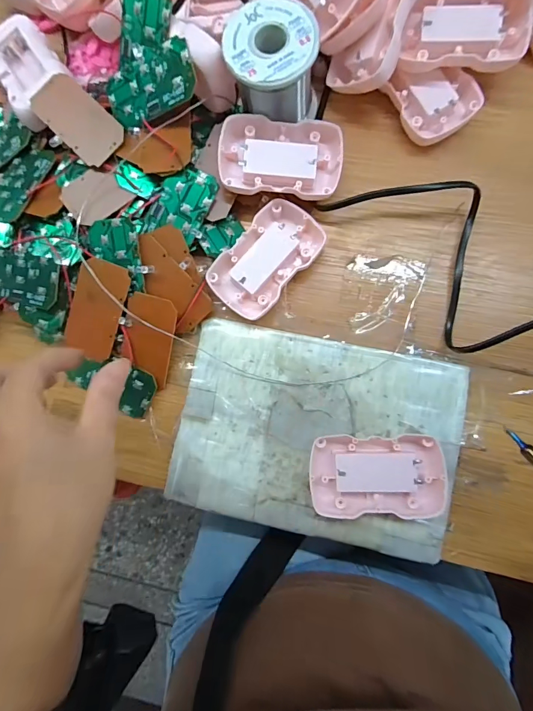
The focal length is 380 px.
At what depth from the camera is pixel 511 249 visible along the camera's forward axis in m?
0.279

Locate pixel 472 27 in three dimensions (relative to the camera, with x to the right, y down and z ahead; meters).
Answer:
(0.145, -0.231, 0.264)

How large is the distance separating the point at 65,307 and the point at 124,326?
0.047 m

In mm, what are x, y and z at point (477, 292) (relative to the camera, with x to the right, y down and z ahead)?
(157, -47, 278)

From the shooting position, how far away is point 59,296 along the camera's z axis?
10.96 inches

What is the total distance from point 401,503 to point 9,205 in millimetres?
358

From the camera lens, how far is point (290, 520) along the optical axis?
0.272 metres

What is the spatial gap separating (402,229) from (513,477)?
0.197m

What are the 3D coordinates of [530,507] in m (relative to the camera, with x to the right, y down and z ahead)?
(0.184, 0.107, 0.262)

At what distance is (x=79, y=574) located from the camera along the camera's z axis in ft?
0.625

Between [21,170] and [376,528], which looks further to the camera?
[21,170]

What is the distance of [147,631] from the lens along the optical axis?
0.253m

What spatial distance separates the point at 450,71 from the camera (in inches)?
10.99

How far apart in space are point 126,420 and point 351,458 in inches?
6.76

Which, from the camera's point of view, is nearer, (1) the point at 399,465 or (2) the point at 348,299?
(1) the point at 399,465

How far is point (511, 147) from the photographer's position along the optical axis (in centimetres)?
29.1

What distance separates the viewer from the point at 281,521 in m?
0.272

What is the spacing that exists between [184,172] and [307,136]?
3.74 inches

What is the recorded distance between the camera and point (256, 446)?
28.0cm

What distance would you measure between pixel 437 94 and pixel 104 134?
24.7cm
